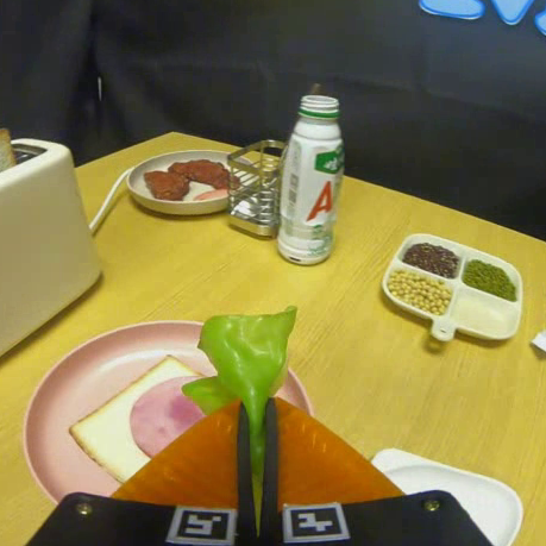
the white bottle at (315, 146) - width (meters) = 0.061
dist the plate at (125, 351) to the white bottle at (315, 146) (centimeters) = 27.8
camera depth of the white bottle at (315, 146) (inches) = 14.2
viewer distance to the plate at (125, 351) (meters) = 0.314
